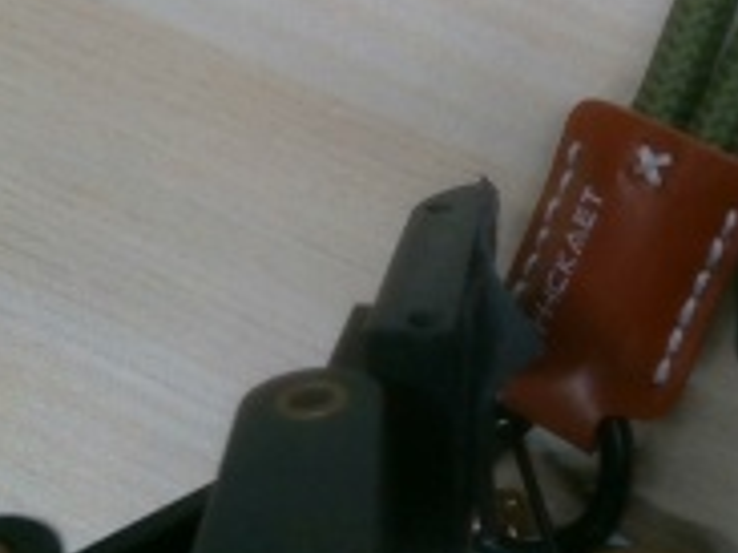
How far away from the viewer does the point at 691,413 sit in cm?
11.2

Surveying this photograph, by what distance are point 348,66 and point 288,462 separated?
6.8 centimetres

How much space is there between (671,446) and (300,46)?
74 millimetres

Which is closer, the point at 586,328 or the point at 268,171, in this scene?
the point at 586,328

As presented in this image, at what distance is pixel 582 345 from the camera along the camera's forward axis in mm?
101

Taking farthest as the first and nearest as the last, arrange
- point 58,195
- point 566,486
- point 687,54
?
point 58,195 → point 566,486 → point 687,54

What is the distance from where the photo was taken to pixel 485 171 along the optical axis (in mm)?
115

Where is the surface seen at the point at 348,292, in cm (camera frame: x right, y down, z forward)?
(-0.2, 0.2, 12.6)

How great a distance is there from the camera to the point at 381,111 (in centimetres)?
11.9

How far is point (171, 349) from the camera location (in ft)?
0.457

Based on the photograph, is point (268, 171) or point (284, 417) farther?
point (268, 171)

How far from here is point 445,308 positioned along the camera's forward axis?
0.073 meters

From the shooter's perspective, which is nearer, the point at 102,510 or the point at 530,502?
the point at 530,502

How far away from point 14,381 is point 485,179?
8.3cm

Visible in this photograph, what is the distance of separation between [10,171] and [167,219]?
27mm

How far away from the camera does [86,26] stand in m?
0.133

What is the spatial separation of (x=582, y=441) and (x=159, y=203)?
0.071 metres

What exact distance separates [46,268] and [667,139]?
0.096 meters

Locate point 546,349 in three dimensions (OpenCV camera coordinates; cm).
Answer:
(2.0, 0.8, 9.9)

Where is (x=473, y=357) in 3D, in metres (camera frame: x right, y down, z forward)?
(0.009, 0.007, 0.077)

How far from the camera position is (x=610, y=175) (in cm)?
9.8

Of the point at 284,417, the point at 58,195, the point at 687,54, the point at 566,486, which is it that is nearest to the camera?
the point at 284,417

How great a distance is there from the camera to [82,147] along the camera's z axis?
0.137m
